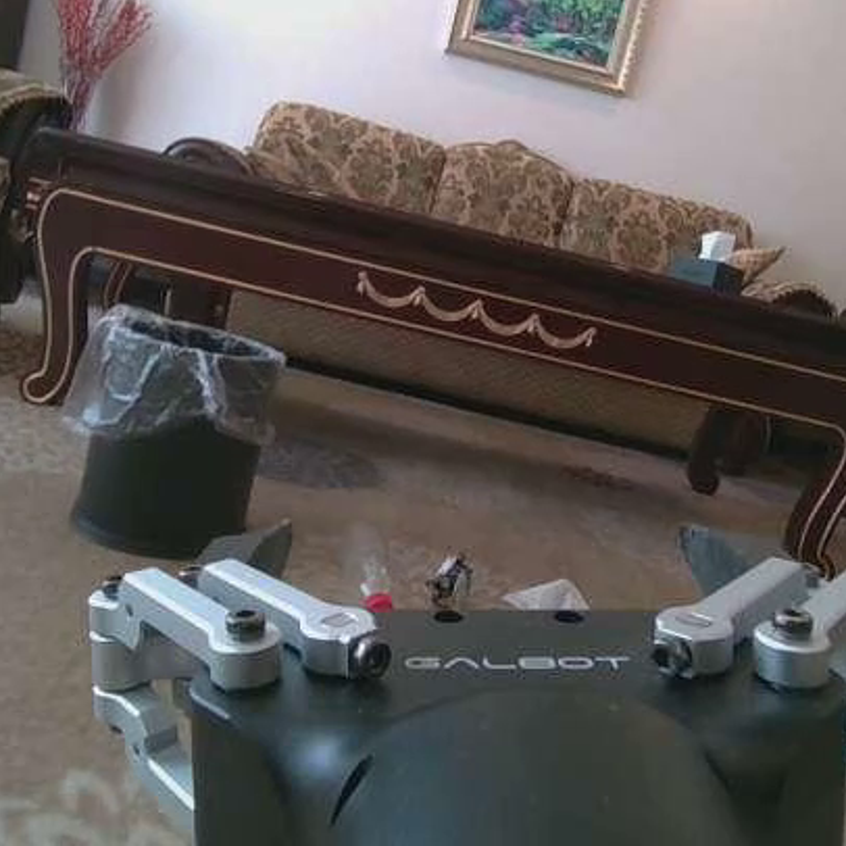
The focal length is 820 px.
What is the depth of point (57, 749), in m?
0.603
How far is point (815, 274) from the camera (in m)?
3.473
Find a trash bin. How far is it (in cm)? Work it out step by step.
Location: (169, 396)
Edges: (65, 412), (256, 463)
Size in the image = sqrt((256 - 65)^2 + (463 - 412)^2) = 198 px
Actual size: about 24.5 cm
Depth = focal length * actual size / size in the image = 820 * 24.5 / 198 = 101.5 cm
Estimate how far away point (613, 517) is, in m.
1.723
